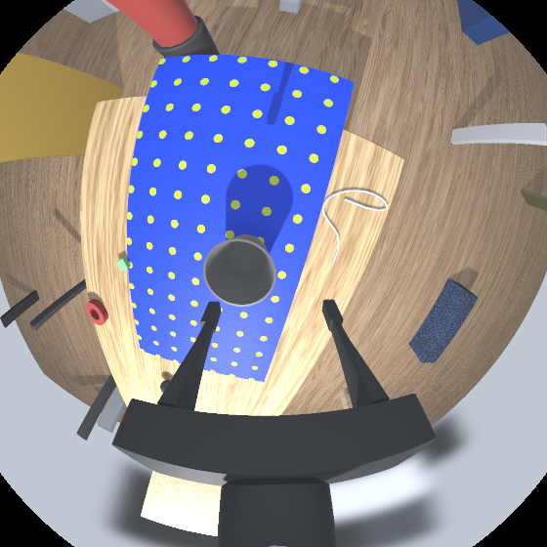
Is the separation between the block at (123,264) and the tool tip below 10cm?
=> No
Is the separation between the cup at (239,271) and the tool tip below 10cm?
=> No
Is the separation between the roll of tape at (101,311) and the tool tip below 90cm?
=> Yes
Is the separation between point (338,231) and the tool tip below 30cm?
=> Yes
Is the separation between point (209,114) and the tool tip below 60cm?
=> Yes
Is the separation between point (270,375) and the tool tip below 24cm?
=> No
